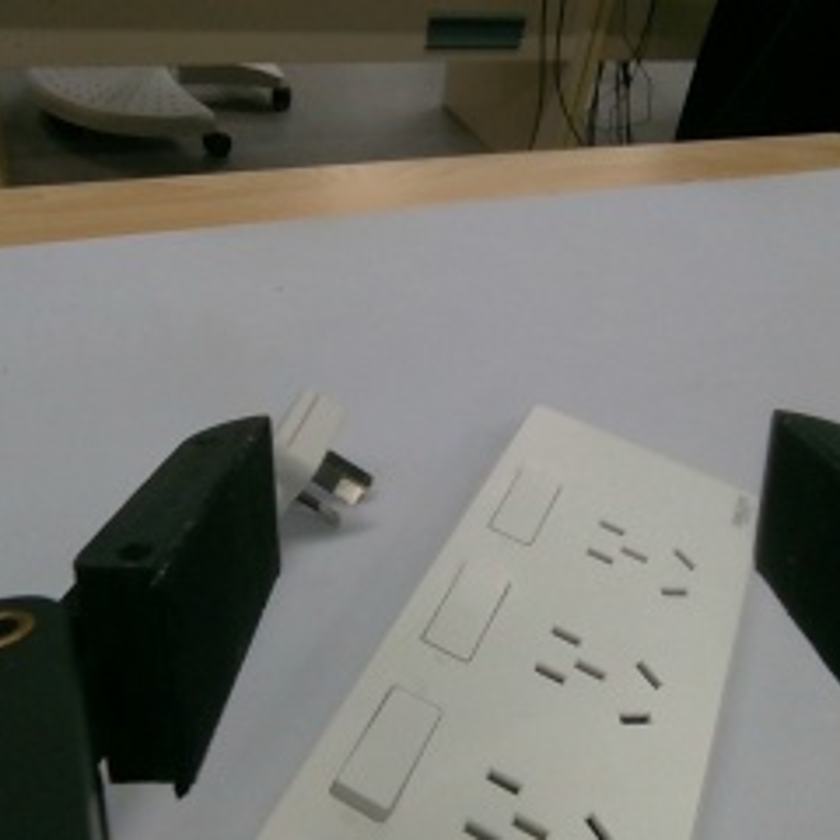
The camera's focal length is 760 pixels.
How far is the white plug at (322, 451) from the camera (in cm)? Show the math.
Actual size ≈ 4.0 cm
Edges: (322, 393), (322, 516)
Size in the image = 516 − 393 = 123 px
Distance = focal length × actual size ÷ size in the image = 760 × 4.0 ÷ 123 = 24.7 cm
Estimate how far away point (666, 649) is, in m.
0.204
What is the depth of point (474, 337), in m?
0.336
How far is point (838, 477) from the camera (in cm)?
8.6
